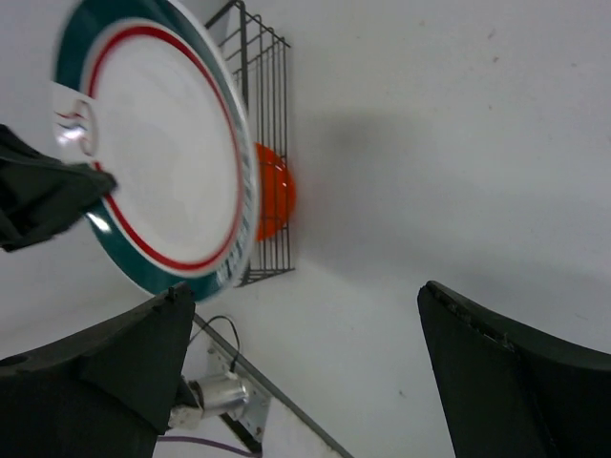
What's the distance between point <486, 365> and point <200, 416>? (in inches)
23.2
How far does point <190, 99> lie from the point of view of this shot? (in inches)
7.9
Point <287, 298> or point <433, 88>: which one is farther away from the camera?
point <287, 298>
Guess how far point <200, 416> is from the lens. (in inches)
22.8
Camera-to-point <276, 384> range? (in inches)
23.5
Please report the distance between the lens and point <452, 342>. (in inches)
4.5
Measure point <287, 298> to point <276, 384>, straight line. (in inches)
5.6
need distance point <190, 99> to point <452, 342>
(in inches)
6.8
